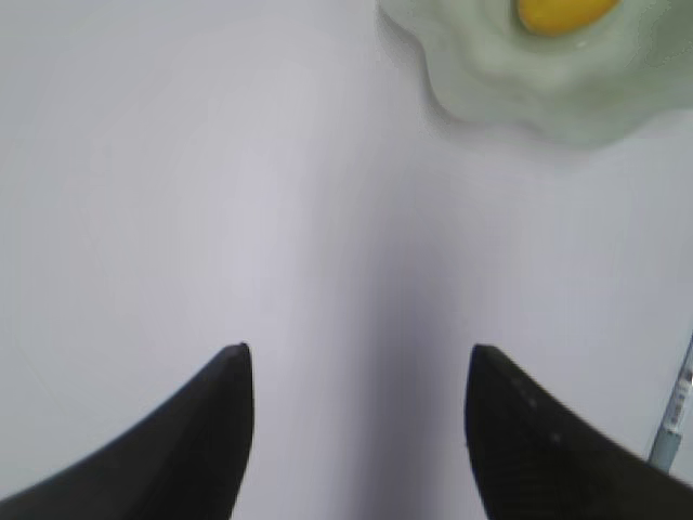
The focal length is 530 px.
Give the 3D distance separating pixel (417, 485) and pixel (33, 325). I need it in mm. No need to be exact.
approximately 263 millimeters
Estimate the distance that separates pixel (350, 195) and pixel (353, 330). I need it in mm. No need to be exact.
approximately 86 millimeters
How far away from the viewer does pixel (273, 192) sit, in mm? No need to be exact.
approximately 328 millimeters
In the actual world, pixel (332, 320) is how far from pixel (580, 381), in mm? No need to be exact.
approximately 163 millimeters
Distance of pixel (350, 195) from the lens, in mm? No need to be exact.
approximately 329 millimeters
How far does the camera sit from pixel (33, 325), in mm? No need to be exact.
approximately 334 millimeters
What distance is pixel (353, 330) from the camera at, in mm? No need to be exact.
approximately 337 millimeters
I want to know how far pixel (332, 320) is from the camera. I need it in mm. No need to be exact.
approximately 336 millimeters
